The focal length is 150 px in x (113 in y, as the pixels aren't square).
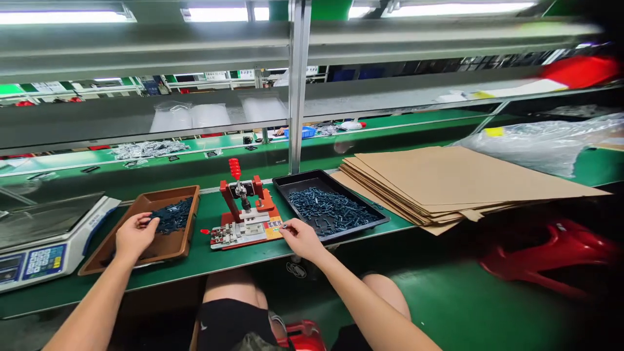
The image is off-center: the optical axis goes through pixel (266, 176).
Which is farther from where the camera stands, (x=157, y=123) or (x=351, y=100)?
(x=351, y=100)

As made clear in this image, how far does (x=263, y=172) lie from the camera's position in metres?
1.414

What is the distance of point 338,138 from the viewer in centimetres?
180.2

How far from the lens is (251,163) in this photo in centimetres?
125.5

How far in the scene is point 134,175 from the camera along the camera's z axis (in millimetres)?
1111

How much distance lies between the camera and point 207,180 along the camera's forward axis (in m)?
1.266

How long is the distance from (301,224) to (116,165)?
140.8 centimetres

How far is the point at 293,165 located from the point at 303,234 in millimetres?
423

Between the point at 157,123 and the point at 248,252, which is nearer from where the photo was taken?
the point at 248,252

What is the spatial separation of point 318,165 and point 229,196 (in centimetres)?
74.3

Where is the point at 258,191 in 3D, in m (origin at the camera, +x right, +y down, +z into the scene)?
(-0.023, 0.057, 0.423)

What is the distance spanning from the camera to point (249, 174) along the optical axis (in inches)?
52.46

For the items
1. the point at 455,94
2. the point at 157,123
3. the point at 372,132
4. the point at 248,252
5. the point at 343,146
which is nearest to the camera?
the point at 248,252

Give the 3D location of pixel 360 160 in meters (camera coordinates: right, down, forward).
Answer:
(0.463, -0.102, 0.751)

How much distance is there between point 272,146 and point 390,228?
103.1 cm

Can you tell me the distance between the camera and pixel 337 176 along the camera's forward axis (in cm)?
77.1

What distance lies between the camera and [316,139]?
1726 mm

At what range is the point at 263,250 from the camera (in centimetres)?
44.8

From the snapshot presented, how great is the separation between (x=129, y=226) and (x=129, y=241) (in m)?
0.047

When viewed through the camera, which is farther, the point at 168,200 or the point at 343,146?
the point at 343,146

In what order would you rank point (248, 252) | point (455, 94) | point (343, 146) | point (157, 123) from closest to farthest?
point (248, 252) → point (157, 123) → point (455, 94) → point (343, 146)

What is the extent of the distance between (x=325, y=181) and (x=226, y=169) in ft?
2.541

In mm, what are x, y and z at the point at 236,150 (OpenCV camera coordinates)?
(-236, -261, 1204)
